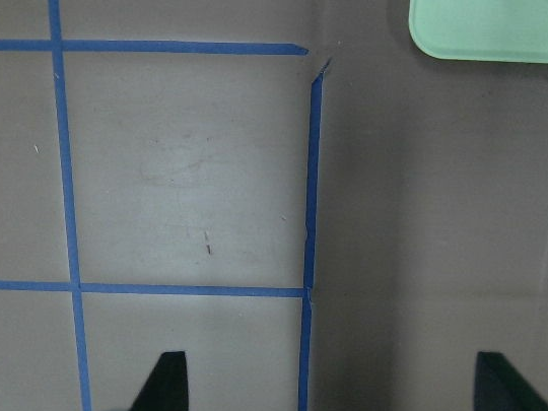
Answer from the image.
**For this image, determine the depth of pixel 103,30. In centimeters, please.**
About 44.2 cm

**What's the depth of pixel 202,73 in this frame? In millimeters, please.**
About 447 mm

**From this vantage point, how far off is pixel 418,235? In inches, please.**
About 18.7 in

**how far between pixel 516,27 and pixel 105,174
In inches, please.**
About 16.1 in

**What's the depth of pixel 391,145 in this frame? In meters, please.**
About 0.456 m

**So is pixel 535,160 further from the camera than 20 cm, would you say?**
Yes

